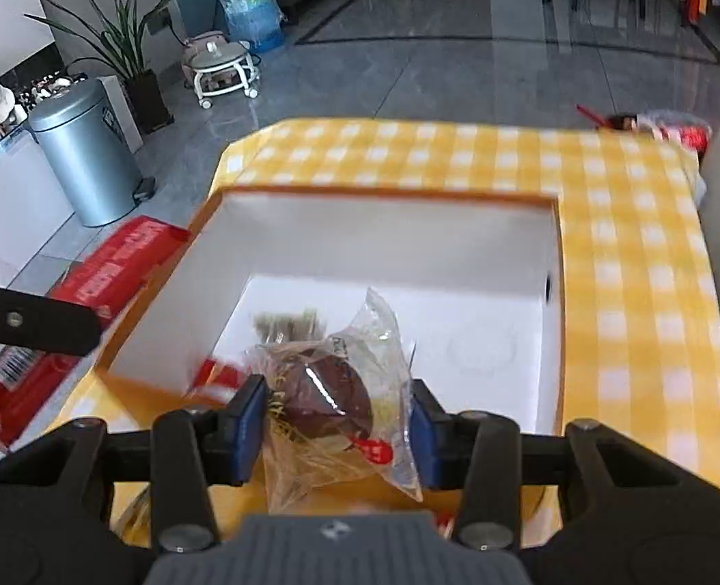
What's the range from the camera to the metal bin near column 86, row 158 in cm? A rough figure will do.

124 cm

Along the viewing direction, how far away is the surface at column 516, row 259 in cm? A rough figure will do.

41 cm

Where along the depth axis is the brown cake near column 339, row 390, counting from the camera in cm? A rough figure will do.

13 cm

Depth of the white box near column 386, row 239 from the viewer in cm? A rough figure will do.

43 cm

